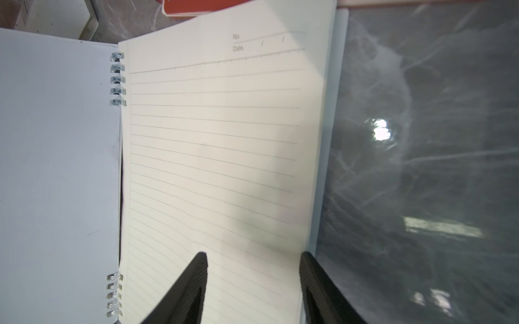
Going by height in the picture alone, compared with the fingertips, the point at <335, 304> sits lower.
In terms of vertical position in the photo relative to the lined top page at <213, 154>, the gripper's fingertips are further down.
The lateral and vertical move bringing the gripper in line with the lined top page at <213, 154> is 31 millimetres left and 31 millimetres up.
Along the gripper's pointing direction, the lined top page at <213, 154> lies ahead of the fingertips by 57 millimetres.
